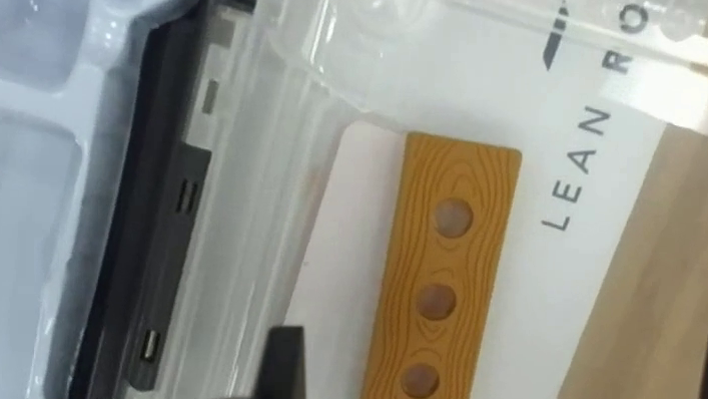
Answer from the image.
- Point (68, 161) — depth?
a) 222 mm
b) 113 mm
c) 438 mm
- a
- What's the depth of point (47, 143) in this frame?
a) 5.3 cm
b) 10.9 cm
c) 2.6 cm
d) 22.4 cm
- d
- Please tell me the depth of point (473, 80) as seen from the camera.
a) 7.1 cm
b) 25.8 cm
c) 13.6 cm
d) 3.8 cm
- b
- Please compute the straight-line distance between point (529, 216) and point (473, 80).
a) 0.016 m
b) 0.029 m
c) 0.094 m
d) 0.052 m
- d
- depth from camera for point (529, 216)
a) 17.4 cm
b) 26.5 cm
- b
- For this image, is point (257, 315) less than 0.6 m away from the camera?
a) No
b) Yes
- b
